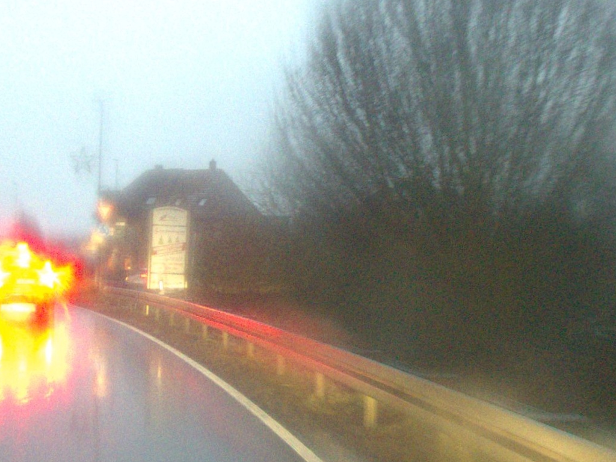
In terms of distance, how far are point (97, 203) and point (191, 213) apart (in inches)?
592

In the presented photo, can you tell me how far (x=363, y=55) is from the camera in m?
14.0

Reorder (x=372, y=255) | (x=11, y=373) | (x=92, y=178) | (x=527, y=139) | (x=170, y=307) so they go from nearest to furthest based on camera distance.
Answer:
(x=527, y=139) → (x=372, y=255) → (x=170, y=307) → (x=11, y=373) → (x=92, y=178)

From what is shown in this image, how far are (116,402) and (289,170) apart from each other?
28214mm

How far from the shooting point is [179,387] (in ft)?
90.0

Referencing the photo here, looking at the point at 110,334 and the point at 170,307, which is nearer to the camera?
the point at 170,307

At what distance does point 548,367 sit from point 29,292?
1455 cm

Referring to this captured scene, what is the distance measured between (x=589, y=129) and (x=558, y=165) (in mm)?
1090

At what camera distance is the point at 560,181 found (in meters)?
14.6

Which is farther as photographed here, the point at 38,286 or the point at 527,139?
the point at 38,286

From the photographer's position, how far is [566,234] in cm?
1412

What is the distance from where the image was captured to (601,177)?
14335 mm

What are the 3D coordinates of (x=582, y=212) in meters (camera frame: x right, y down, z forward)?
(3.74, -0.24, 13.60)

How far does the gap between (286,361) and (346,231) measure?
2471 mm

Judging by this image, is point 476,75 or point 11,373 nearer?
point 476,75

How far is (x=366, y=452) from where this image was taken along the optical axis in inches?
317

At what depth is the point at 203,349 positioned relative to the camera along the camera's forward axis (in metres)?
17.2

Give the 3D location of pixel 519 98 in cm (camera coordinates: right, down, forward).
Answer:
(289, -172, 1364)

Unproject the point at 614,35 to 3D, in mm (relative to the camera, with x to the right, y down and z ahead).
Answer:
(4073, -2486, 13394)

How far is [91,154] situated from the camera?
1634 inches

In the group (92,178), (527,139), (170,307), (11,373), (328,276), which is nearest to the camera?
(527,139)

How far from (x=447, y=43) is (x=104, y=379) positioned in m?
31.6

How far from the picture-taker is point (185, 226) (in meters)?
27.7
